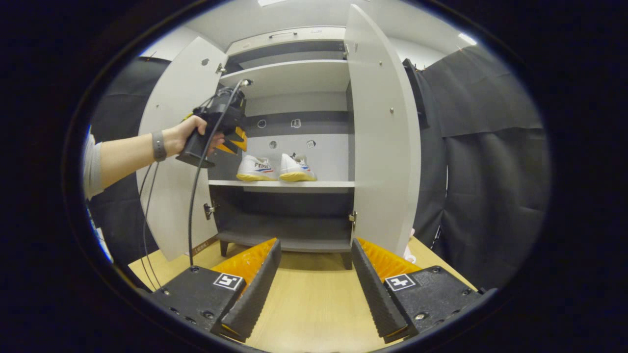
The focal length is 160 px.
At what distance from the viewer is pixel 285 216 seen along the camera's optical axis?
0.644 meters

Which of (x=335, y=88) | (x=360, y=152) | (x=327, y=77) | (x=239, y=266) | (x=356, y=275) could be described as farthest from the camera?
(x=335, y=88)

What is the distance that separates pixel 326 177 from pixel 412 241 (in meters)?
0.550

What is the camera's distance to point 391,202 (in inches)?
7.29

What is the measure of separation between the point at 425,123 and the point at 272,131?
958mm

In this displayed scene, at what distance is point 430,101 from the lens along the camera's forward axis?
762 mm

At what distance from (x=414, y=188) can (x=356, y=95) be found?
325mm

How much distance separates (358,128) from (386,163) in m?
0.188

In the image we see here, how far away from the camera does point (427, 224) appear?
870mm

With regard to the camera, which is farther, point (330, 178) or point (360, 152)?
point (330, 178)

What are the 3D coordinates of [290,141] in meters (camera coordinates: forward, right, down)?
(0.671, -0.109, -0.196)

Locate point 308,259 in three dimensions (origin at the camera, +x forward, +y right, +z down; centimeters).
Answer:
(50.2, -2.2, 32.5)

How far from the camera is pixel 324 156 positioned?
2.190 feet

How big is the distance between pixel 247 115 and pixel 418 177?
77.8cm

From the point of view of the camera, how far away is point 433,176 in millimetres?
821

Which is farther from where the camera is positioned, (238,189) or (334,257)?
(238,189)

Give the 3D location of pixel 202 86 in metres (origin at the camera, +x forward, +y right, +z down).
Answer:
(0.313, -0.364, -0.347)

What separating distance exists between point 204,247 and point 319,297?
0.509 metres

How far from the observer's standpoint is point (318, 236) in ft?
1.548

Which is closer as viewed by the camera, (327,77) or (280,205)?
(327,77)

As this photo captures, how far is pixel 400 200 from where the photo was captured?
16.1 centimetres

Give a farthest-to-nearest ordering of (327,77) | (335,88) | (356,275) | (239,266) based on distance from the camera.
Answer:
(335,88) → (327,77) → (356,275) → (239,266)

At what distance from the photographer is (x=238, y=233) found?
46.0 cm
